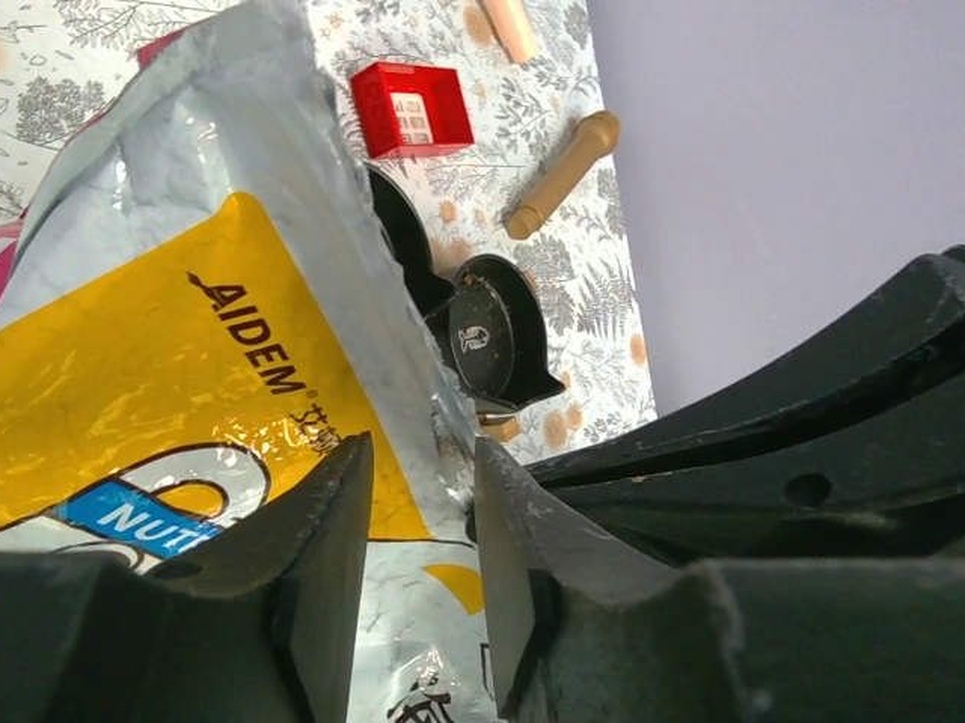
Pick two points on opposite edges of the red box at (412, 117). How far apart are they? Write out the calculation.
Real size ≈ 7.4 cm
Edges: (399, 64), (423, 157)
Size in pixels = sqrt((423 - 399)^2 + (157 - 64)^2) = 96 px
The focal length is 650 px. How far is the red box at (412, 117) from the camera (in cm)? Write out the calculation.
Distance from the camera = focal length * real size / size in pixels = 650 * 7.4 / 96 = 50.1 cm
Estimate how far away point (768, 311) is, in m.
0.758
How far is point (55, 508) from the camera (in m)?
0.140
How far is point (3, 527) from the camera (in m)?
0.136
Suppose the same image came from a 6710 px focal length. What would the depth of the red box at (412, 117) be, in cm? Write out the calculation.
Distance from the camera = focal length * real size / size in pixels = 6710 * 7.4 / 96 = 517.2 cm
